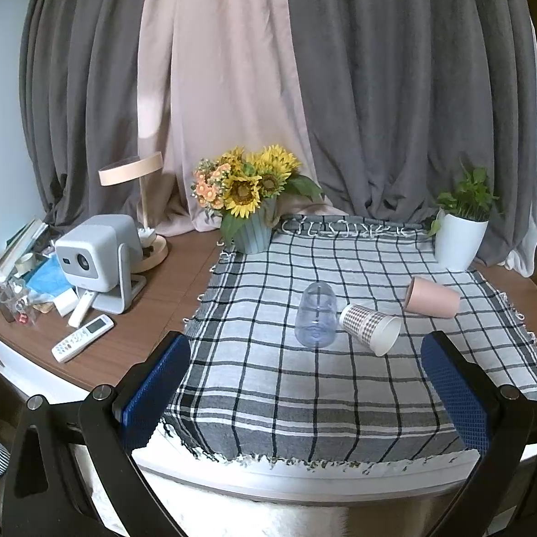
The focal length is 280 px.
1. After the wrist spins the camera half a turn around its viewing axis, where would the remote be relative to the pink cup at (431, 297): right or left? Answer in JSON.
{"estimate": "right"}
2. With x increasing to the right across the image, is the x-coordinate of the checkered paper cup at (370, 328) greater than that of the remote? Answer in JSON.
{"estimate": "yes"}
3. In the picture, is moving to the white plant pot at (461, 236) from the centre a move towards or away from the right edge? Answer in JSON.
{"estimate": "towards"}
